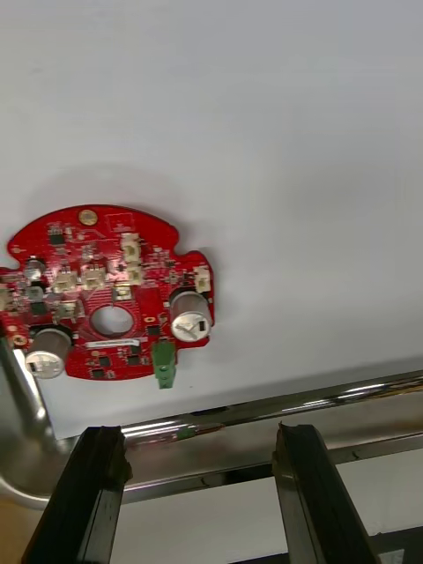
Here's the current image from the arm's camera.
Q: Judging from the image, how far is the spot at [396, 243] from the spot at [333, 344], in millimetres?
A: It's about 58 mm.
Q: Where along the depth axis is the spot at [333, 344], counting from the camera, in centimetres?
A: I'd say 17.9 cm.
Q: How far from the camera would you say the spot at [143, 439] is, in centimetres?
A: Looks like 17.8 cm.
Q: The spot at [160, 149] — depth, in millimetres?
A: 134 mm from the camera.
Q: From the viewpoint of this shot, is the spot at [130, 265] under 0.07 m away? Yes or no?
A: No
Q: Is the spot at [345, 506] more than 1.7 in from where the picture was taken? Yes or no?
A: Yes
